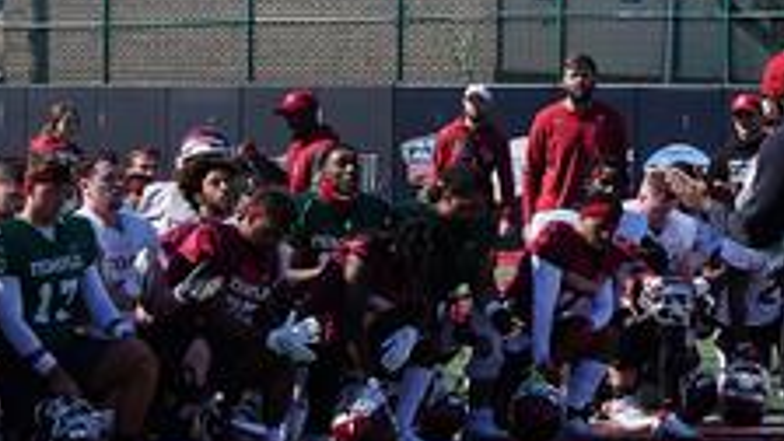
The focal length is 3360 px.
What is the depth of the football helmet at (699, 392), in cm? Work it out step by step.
Edges: (696, 367), (696, 425)
Physical size ≈ 28.7 cm
Size in pixels = 425 − 367 = 58 px
Distance from the camera = focal length × physical size ÷ size in pixels = 3360 × 28.7 ÷ 58 = 1662.6 cm
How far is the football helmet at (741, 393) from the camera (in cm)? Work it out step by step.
Edges: (744, 360), (744, 426)
Physical size ≈ 33.1 cm
Size in pixels = 426 − 360 = 66 px
Distance from the camera = focal length × physical size ÷ size in pixels = 3360 × 33.1 ÷ 66 = 1685.1 cm
